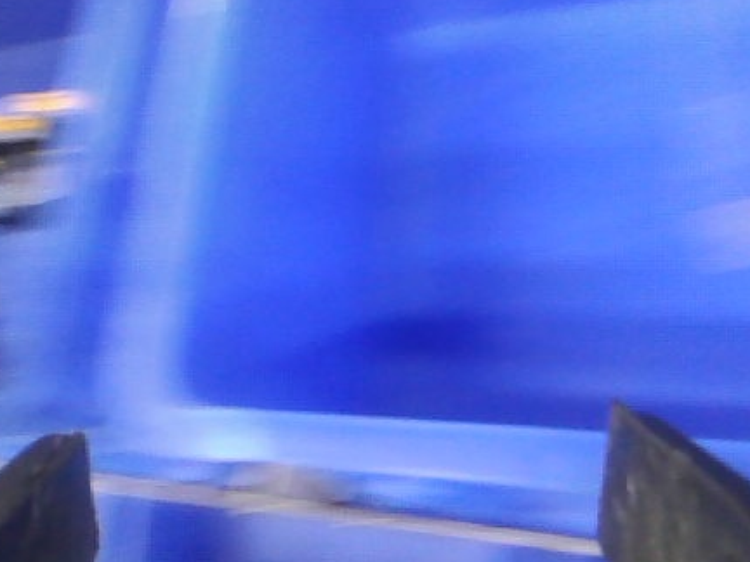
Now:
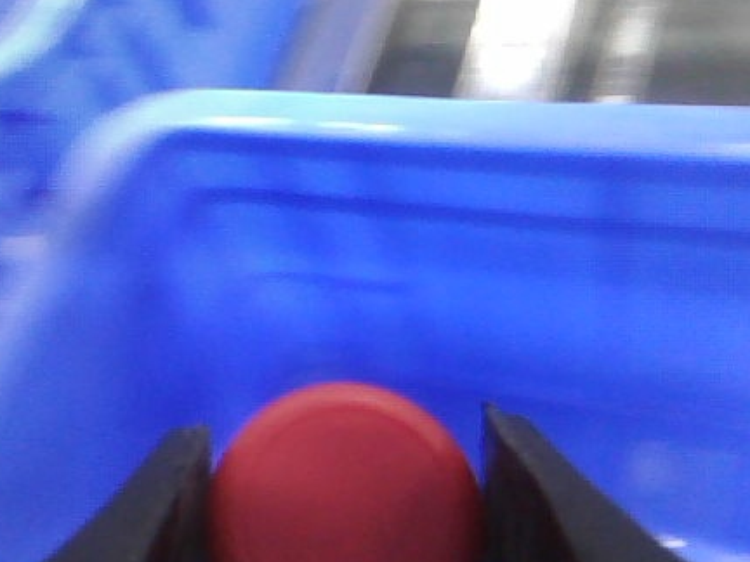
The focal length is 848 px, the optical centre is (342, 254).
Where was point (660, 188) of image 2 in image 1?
out of view
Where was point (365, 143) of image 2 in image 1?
out of view
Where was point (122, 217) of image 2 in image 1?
out of view
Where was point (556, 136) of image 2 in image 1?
out of view
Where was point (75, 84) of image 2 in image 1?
out of view
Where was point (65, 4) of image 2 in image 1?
out of view
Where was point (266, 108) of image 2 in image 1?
out of view
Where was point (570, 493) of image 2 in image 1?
on the gripper
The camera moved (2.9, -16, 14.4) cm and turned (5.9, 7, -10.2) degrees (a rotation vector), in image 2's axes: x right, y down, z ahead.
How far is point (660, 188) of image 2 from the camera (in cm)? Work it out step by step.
Same point in image 1: out of view, so can't triangulate
Estimated depth ≈ 21.0 cm
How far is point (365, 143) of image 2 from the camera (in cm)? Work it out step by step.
Same point in image 1: out of view, so can't triangulate
Estimated depth ≈ 23.4 cm
